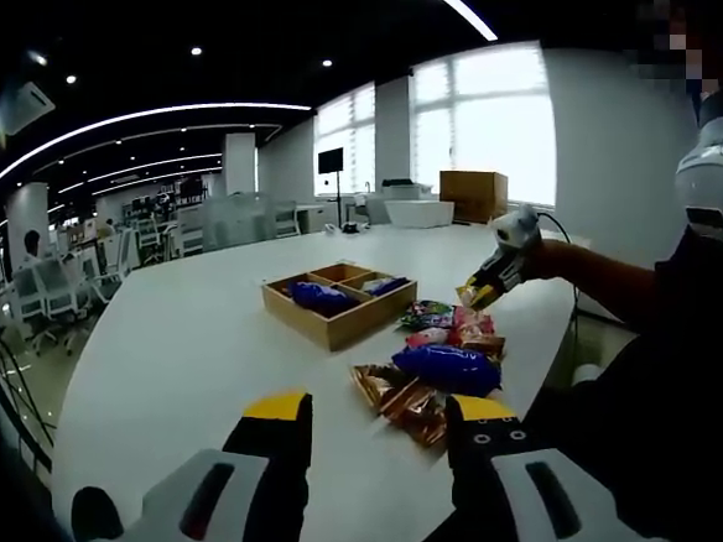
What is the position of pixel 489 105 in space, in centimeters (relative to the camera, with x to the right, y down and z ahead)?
(127.2, -169.4, 200.8)

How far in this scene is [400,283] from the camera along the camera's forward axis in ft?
1.463

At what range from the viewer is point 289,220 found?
3.317 metres

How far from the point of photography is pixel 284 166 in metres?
5.350

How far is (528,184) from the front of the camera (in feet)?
6.459

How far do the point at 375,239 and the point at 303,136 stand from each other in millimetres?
4476

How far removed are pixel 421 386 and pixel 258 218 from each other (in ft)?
4.480

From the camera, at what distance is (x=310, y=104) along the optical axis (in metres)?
3.974

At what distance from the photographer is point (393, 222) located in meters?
1.530

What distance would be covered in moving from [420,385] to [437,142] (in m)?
2.978

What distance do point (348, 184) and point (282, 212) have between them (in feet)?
4.132

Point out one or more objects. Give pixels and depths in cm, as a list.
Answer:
- nut packets [398, 404]: 21.5 cm

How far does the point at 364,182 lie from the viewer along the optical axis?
3674 mm

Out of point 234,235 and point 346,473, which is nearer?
point 346,473

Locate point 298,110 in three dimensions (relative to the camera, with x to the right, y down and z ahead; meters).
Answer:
(-1.278, -3.177, 4.351)

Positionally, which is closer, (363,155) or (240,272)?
(240,272)

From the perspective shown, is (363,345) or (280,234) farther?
(280,234)

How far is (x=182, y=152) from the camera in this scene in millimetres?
4712
